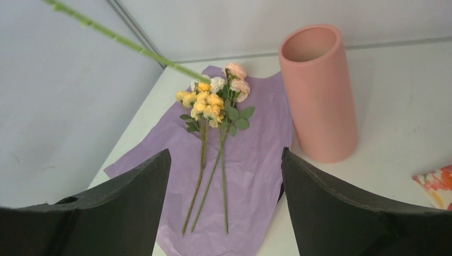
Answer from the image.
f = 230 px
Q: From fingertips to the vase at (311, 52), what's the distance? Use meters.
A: Around 0.284 m, I'd say.
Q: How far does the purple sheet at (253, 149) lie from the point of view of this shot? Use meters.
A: I'd estimate 0.579 m.
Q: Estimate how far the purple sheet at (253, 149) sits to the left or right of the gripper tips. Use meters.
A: Best guess: 0.066 m right.
